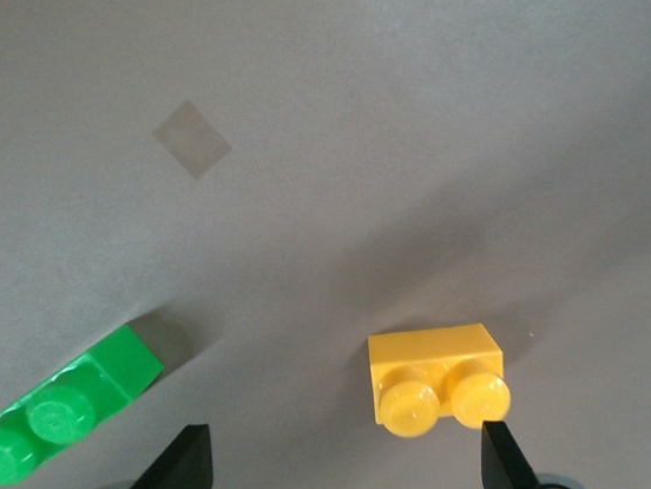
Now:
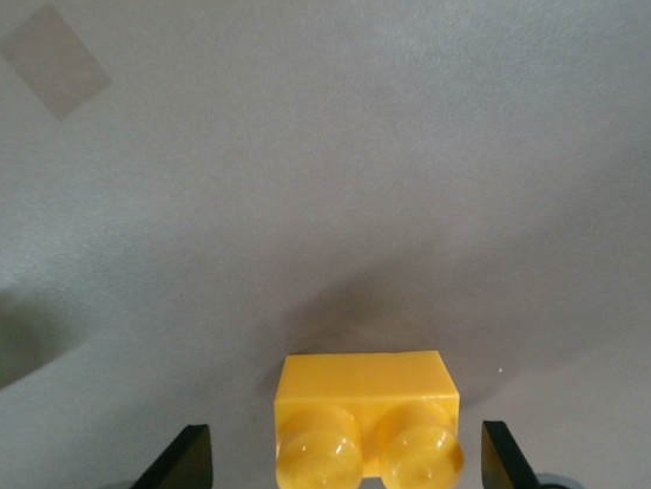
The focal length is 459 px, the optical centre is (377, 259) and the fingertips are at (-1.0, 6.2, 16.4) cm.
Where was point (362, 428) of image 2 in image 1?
[434, 379]
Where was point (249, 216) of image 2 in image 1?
[331, 233]
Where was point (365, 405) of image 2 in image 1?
[434, 364]
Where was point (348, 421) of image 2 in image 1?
[424, 375]
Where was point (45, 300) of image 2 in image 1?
[193, 308]
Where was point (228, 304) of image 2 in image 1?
[321, 300]
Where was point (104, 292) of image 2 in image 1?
[233, 299]
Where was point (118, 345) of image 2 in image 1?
[245, 337]
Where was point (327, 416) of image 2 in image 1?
[408, 373]
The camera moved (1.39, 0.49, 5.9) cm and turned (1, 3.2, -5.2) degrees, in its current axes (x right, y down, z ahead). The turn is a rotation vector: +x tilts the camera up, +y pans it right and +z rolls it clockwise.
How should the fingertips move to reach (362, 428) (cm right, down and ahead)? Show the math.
Match in image 1: (434, 379)
Lens distortion: small
Without the rotation = (434, 379) rotated by (-1, -3.2, 5.2) degrees = (397, 391)
Disparity in y = 391 - 428 = -37 px
Pixels from centre = 391 - 259 = 132 px
Depth = (focal length × move down - pixels from centre × move ahead) / disparity = (459 × 0.49 - 132 × 5.9) / (-37) = (224.91 - 778.8) / (-37) = -553.89 / (-37) = 15.0 cm
Right of the camera = (x - centre x) × depth / focal length = (362 - 377) × 15.0 / 459 = -0.5 cm
Down from the camera = (y - centre y) × depth / focal length = (428 - 259) × 15.0 / 459 = 5.5 cm
From the fingertips = (right, down, depth) - fingertips = (-0.5, 5.5, 15.0) - (-1.0, 6.2, 16.4) = (0.5, -0.7, -1.4) cm
Between the fingers? yes
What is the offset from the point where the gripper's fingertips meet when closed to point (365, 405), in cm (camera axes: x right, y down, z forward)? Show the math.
Match in image 1: (434, 364)
Lens distortion: small
Without the rotation = (434, 364) rotated by (-1, -3.2, 5.2) degrees = (398, 376)
Disparity in x = 398 - 365 = 33 px
Pixels from centre = 398 - 377 = 21 px
Depth = (focal length × move right - pixels from centre × move ahead) / disparity = (459 × 1.39 - 21 × 5.9) / 33 = (638.01 - 123.9) / 33 = 514.11 / 33 = 15.6 cm
Right of the camera = (x - centre x) × depth / focal length = (365 - 377) × 15.6 / 459 = -0.4 cm
Down from the camera = (y - centre y) × depth / focal length = (405 - 259) × 15.6 / 459 = 5.0 cm
From the fingertips = (right, down, depth) - fingertips = (-0.4, 5.0, 15.6) - (-1.0, 6.2, 16.4) = (0.6, -1.2, -0.8) cm
Between the fingers? maybe
